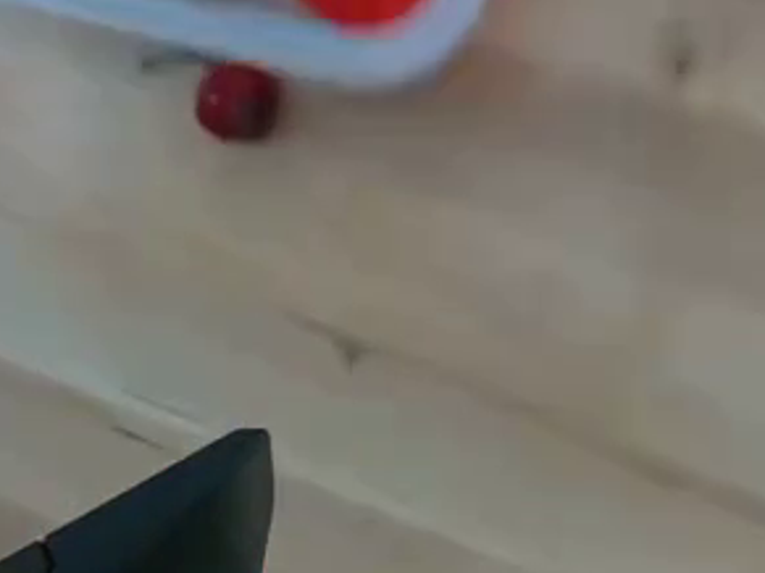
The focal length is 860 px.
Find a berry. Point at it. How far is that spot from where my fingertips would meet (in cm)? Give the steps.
Where the fingertips would meet: pixel (557, 467), depth ≈ 10.9 cm
Berry: pixel (237, 103), depth ≈ 23.2 cm
Forward = object depth - fingertip depth = 23.2 - 10.9 = 12.3 cm
Right of the fingertips ≈ -7.5 cm
Down from the fingertips ≈ -7.8 cm
Total distance = √(forward² + right² + down²) = √(12.3² + (-7.5)² + (-7.8)²) = 16.4 cm
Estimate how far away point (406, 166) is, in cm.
23.9
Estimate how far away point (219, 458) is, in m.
0.094
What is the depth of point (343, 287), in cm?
24.6
